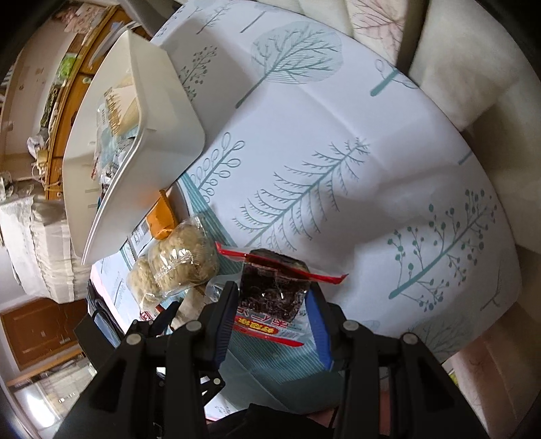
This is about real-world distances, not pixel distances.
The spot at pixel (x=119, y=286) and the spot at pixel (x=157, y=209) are 0.27 meters apart.
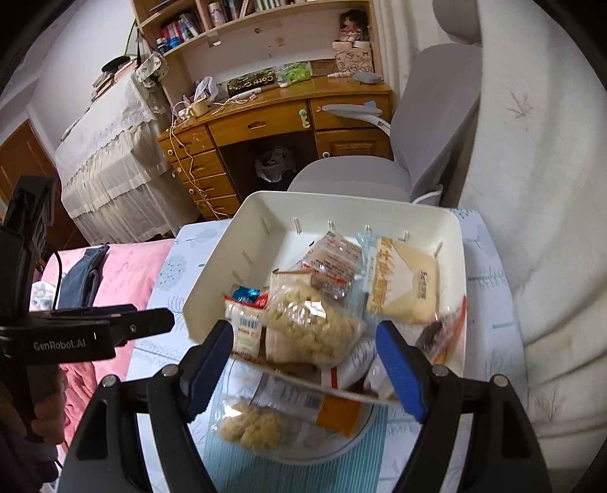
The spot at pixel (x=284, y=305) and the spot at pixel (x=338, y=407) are 0.13 meters apart.
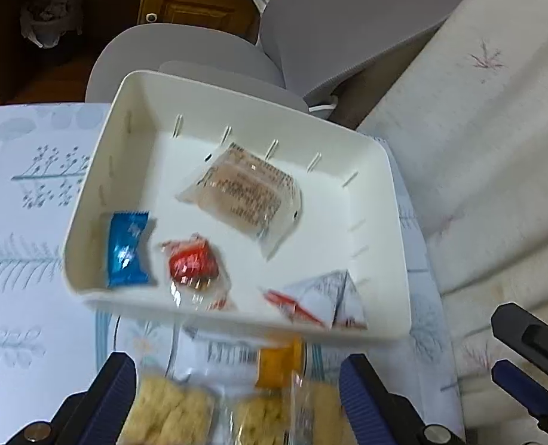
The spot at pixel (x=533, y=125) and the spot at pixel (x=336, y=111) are 0.45 meters apart.
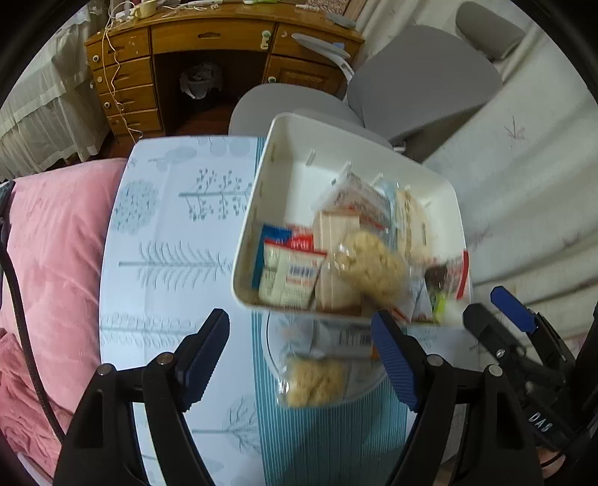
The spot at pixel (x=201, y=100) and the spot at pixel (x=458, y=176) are 1.31 meters apart.
